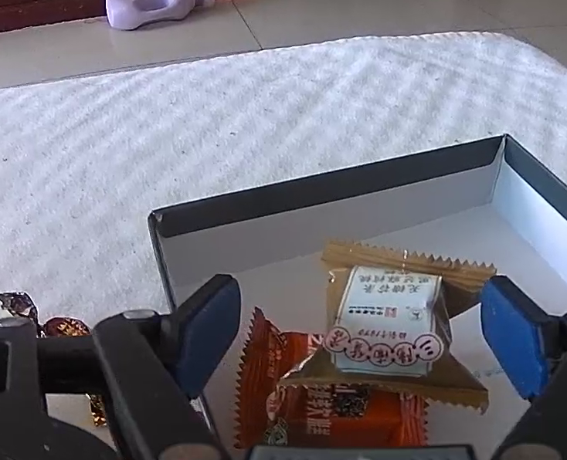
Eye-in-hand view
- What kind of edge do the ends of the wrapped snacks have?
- A serrated, zigzag edge.
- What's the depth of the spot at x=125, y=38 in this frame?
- Approximately 155.8 cm.
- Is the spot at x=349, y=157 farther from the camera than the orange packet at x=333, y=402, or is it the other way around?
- The spot at x=349, y=157.
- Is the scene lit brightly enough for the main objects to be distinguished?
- Yes, the lighting is bright enough for the main objects to be distinguished clearly.
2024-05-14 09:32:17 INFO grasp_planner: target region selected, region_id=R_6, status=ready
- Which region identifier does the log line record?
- The log line records the region identifier R_6.
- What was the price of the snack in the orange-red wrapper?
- The photo cannot show its price.
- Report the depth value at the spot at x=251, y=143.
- Approximately 33.6 cm.
